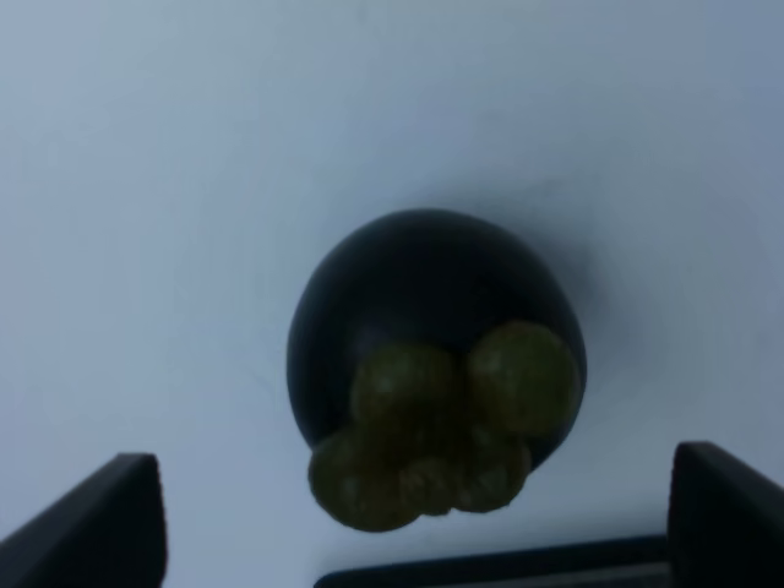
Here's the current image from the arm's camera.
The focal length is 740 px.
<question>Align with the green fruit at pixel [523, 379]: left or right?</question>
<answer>right</answer>
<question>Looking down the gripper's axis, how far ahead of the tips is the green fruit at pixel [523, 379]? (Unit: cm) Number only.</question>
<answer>1.2</answer>
